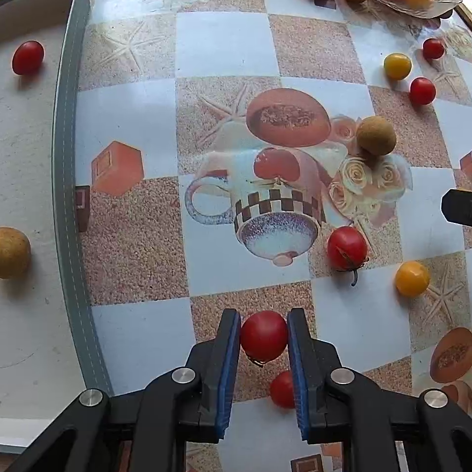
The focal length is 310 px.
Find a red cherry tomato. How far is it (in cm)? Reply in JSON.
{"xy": [265, 330], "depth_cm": 10.9}
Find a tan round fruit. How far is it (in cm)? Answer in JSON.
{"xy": [7, 247], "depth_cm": 10.7}
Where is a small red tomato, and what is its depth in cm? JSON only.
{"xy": [281, 390], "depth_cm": 14.2}
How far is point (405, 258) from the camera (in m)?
0.182
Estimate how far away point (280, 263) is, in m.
0.163
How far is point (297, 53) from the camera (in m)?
0.181
